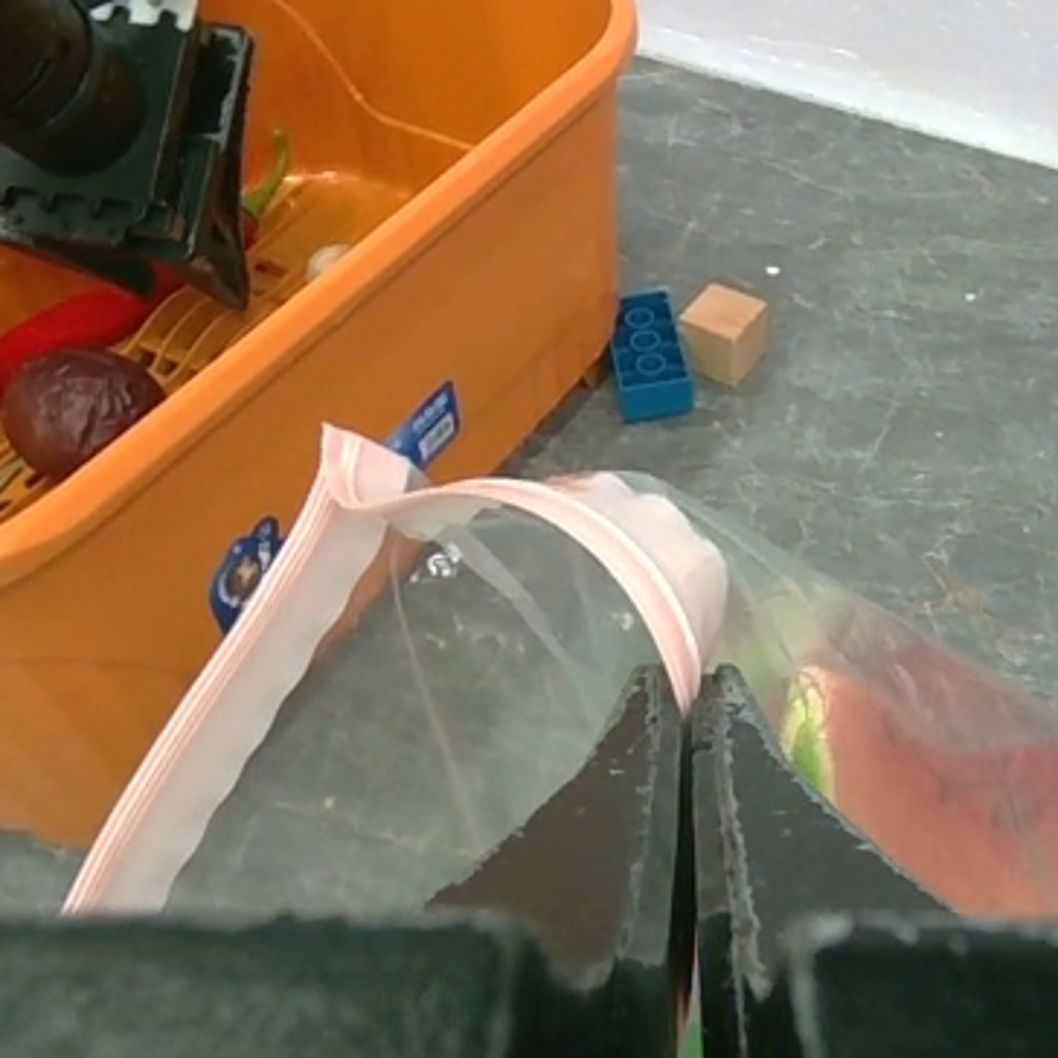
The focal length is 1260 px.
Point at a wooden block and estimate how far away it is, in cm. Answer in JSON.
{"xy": [722, 324], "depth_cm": 55.1}
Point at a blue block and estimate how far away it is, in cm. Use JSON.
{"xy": [652, 376], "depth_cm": 54.4}
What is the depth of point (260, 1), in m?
0.570
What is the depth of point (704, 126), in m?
0.705
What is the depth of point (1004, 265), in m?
0.618
